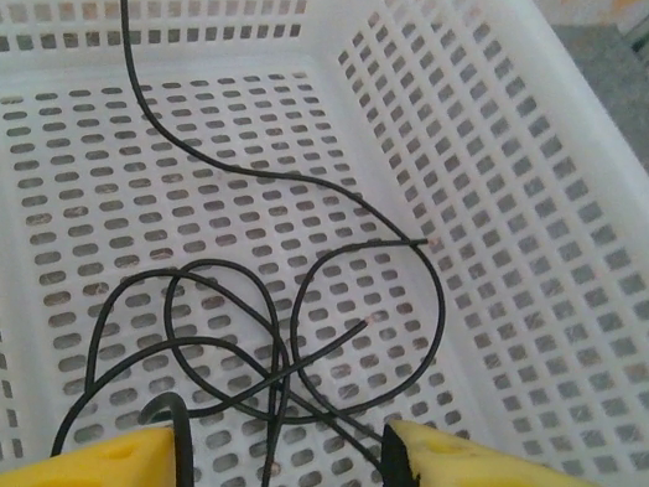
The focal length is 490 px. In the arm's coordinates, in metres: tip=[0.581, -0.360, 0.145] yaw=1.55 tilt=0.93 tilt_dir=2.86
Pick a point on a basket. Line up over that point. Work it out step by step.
Basket: at (419, 87)
Spot straight below the gripper: (188, 471)
Gap right in the picture ~ 0.096 m
Gap up in the picture ~ 0.179 m
Picture right, in the arm's axes = (cos(yaw), sin(yaw)) = (cos(1.55), sin(1.55)) = (0.021, 1.000)
Picture up, in the arm's axes = (-sin(yaw), cos(yaw)) = (-1.000, 0.021)
Move = gap right * picture right + gap up * picture up = 0.096 * (0.021, 1.000) + 0.179 * (-1.000, 0.021) = (-0.177, 0.100) m
Target = tip + move = (0.581, -0.360) + (-0.177, 0.100) = (0.404, -0.260) m
Distance to move = sqrt((-0.177)**2 + 0.100**2) = 0.203 m
Lined up before moving (within 0.02 m)? 0.203 >= 0.02, so no
